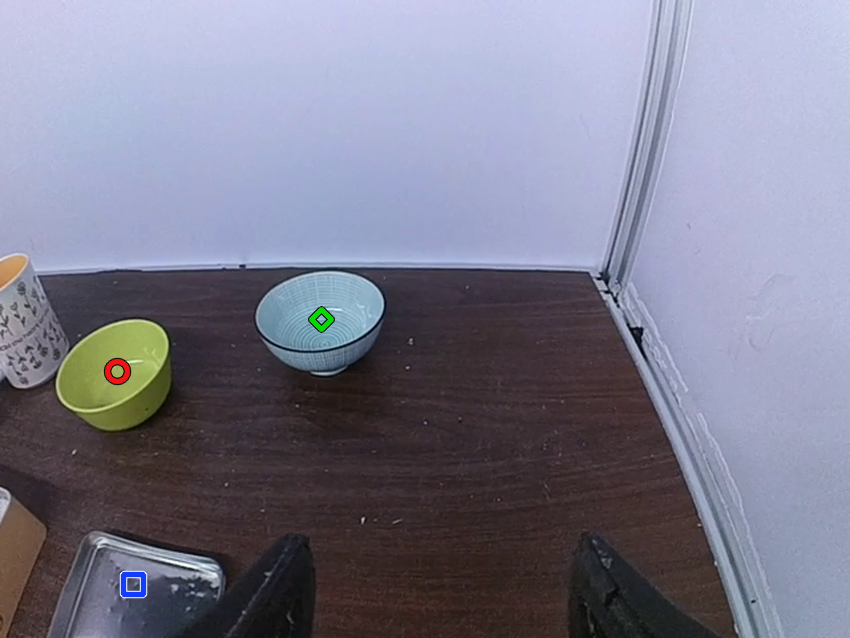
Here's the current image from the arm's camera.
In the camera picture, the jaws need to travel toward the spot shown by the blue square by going down.
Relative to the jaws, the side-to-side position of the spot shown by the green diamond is 10 centimetres to the left.
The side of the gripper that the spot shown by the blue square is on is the left.
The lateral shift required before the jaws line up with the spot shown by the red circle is 30 centimetres to the left.
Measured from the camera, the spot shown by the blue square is 22 centimetres away.
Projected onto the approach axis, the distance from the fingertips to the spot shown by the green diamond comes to 31 centimetres.
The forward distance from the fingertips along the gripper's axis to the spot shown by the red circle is 24 centimetres.
